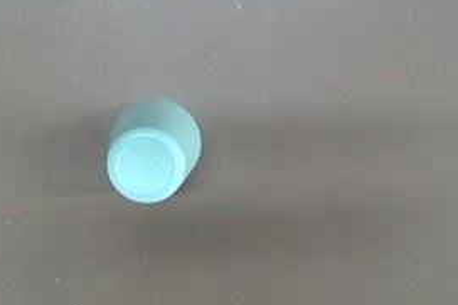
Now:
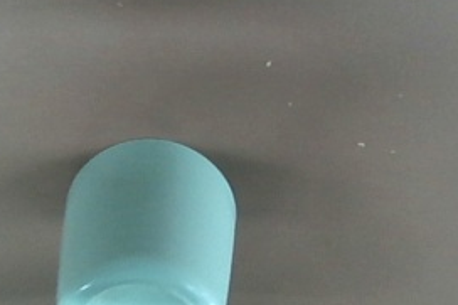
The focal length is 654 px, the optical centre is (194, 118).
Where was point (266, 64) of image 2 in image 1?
[214, 58]
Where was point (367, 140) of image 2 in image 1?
[270, 98]
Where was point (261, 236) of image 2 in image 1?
[217, 156]
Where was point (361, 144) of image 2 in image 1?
[267, 100]
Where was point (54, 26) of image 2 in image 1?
[108, 40]
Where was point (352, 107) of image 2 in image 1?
[260, 80]
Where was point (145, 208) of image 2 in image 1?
[151, 118]
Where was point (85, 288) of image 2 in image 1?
[121, 141]
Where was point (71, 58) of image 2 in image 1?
[115, 56]
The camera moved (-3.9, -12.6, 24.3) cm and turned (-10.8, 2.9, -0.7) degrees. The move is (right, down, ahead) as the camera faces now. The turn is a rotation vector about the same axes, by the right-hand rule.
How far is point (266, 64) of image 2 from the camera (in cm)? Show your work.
Same point in image 1: (214, 58)
Lens distortion: small
Corrected for the turn = (214, 58) rotated by (10.8, -2.9, 0.7) degrees = (182, -70)
Disparity in y = -70 - 64 = -134 px
Pixels from centre = -70 - 118 = -188 px
Depth = (focal length * move down - pixels from centre * move ahead) / disparity = (654 * (-12.6) - (-188) * 24.3) / (-134) = (-8240.4 - (-4568.4)) / (-134) = -3672 / (-134) = 27.4 cm
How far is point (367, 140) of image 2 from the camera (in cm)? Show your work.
Same point in image 1: (270, 98)
Lens distortion: small
Corrected for the turn = (270, 98) rotated by (10.8, -2.9, 0.7) degrees = (239, -26)
Disparity in y = -26 - 140 = -166 px
Pixels from centre = -26 - 118 = -144 px
Depth = (focal length * move down - pixels from centre * move ahead) / disparity = (654 * (-12.6) - (-144) * 24.3) / (-166) = (-8240.4 - (-3499.2)) / (-166) = -4741.2 / (-166) = 28.6 cm
